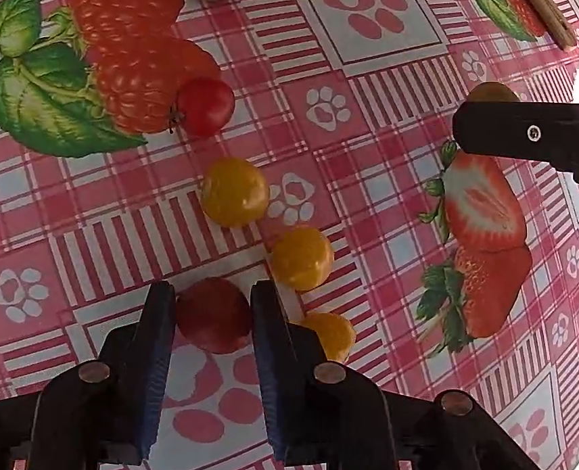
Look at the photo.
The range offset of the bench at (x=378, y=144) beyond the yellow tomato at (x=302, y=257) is 0.029 m.
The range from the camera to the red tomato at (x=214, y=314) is 0.123 m.
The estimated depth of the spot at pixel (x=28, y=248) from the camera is 0.116 m.
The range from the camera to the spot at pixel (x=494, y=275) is 0.179 m.
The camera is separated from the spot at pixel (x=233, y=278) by 0.139 m.
